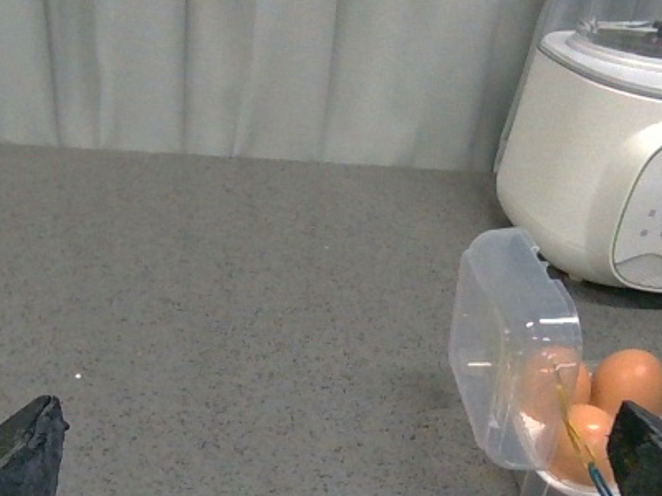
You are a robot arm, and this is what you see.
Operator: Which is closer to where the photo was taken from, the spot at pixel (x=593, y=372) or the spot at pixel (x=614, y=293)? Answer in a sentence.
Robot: It's the spot at pixel (x=593, y=372).
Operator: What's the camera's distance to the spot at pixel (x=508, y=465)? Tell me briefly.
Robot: Somewhere near 33.4 centimetres.
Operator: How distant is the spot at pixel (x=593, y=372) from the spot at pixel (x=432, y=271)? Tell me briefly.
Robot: About 19.7 centimetres apart.
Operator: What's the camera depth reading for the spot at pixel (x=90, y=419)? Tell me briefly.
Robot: About 37.4 centimetres from the camera.
